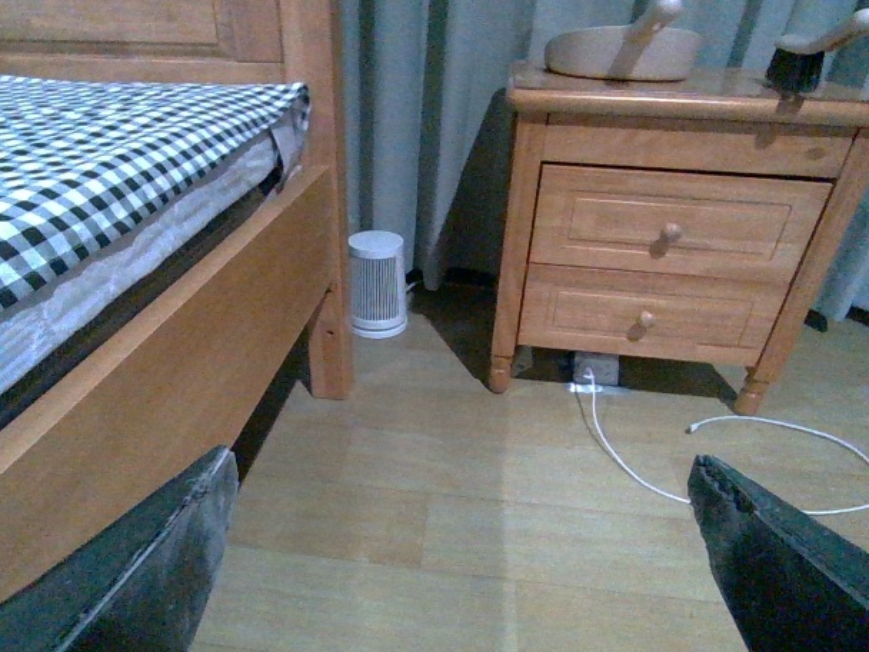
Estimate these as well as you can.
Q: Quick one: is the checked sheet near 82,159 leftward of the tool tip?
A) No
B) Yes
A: B
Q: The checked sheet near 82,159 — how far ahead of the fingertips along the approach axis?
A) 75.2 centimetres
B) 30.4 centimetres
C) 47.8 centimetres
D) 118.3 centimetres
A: B
